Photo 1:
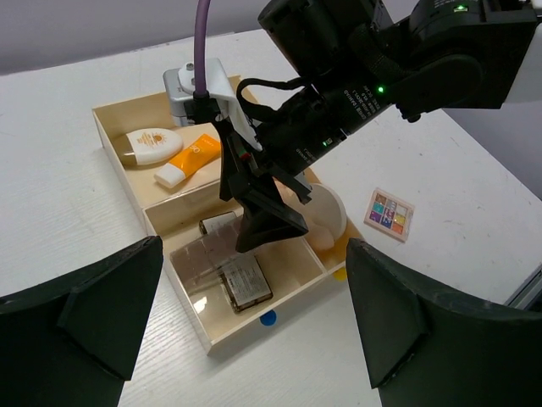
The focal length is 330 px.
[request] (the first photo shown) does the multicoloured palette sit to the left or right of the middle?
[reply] right
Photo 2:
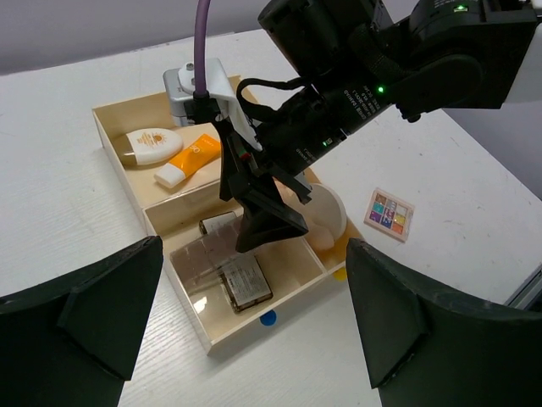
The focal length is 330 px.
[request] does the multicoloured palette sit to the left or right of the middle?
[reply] right
